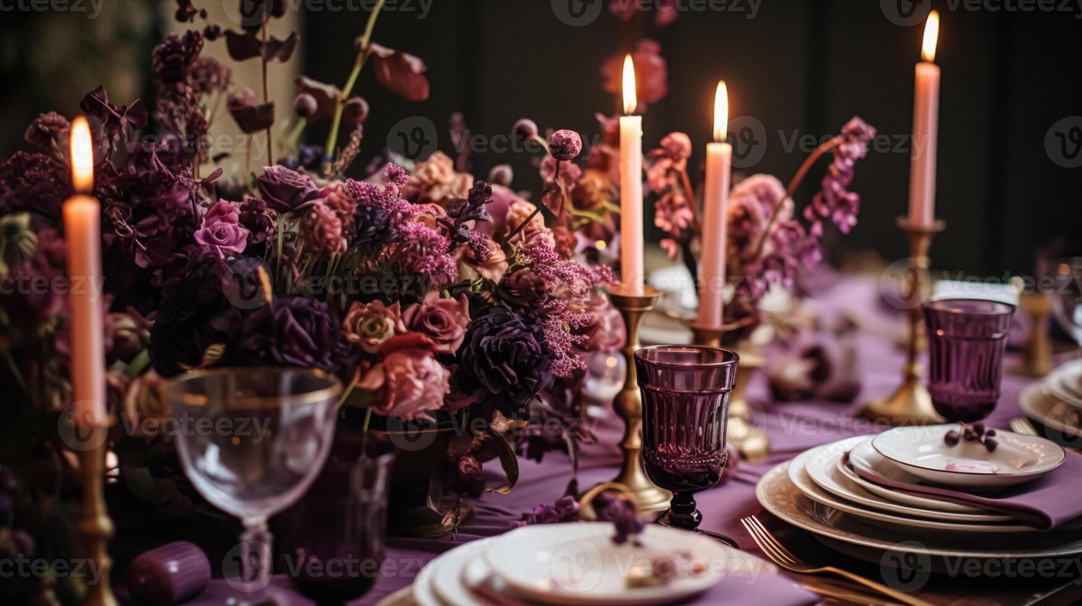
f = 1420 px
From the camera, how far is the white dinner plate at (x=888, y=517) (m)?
1.17

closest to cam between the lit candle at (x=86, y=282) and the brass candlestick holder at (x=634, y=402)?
lit candle

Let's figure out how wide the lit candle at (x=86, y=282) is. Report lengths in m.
0.02

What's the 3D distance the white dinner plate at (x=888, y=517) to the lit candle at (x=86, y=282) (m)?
0.66

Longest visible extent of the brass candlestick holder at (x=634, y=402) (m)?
0.21

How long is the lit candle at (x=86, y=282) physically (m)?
0.21

